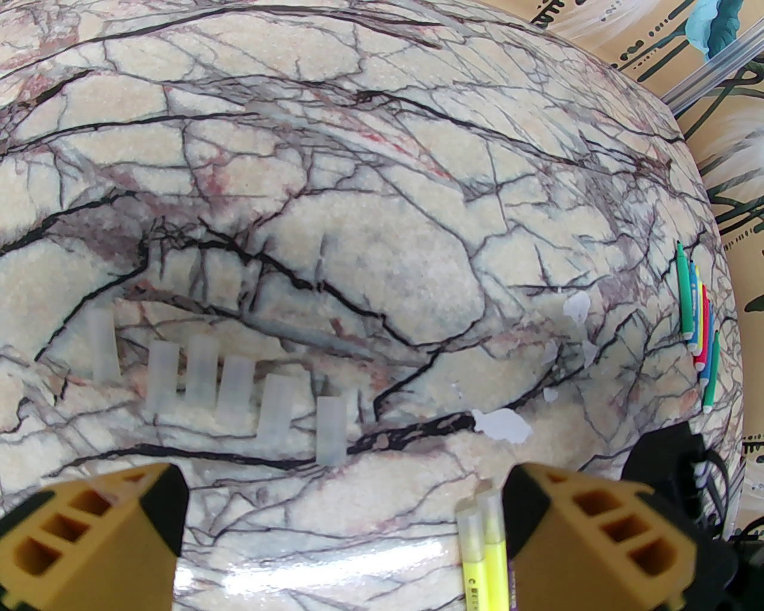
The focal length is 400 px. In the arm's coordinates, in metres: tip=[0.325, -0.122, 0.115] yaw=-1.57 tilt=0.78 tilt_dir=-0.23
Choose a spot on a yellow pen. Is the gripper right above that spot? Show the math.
Yellow pen: at (468, 518)
Going straight down, the gripper lands at: (281, 442)
Error right in the picture ≈ 0.109 m
Error up in the picture ≈ -0.055 m
Picture right, in the arm's axes = (cos(yaw), sin(yaw)) = (cos(-1.57), sin(-1.57)) = (0.001, -1.000)
Picture up, in the arm's axes = (-sin(yaw), cos(yaw)) = (1.000, 0.001)
Move = error right × picture right + error up × picture up = 0.109 × (0.001, -1.000) + (-0.055) × (1.000, 0.001) = (-0.055, -0.109) m
Goal = tip + move = (0.325, -0.122) + (-0.055, -0.109) = (0.270, -0.231) m
Distance to move = √((-0.055)² + (-0.109)²) = 0.122 m
Lined up (within 0.02 m)? 0.122 ≥ 0.02, so no
